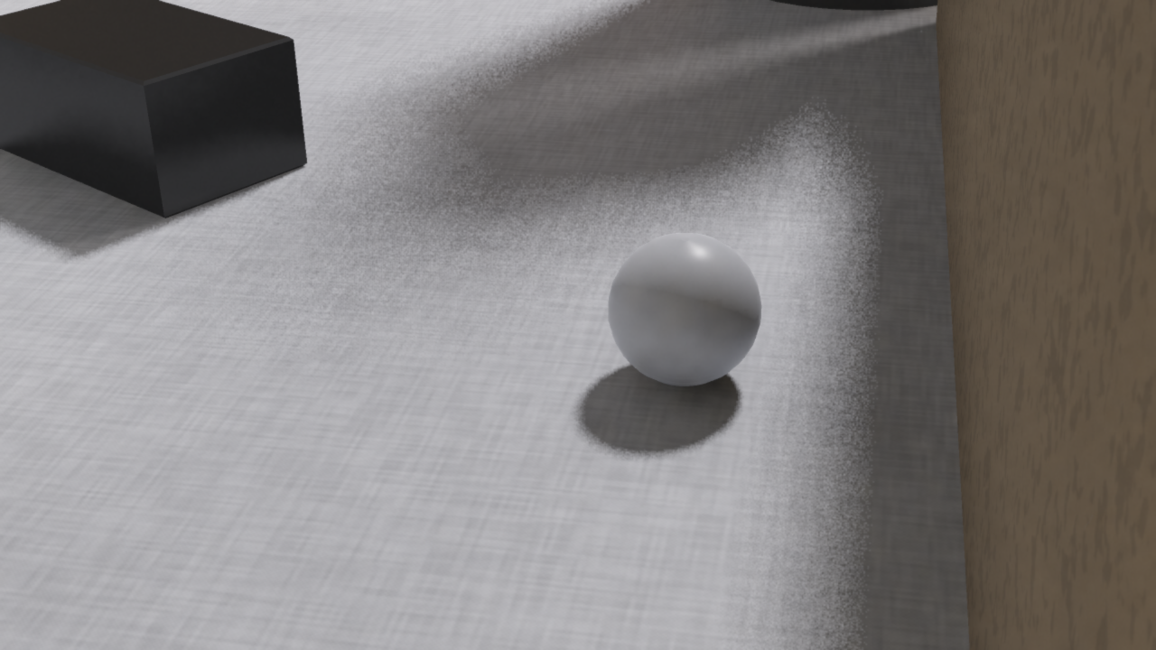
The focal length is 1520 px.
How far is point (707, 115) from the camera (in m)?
0.37
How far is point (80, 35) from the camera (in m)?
0.34
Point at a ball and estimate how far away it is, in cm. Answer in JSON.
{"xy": [685, 309], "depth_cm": 23.9}
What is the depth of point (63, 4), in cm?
35.9
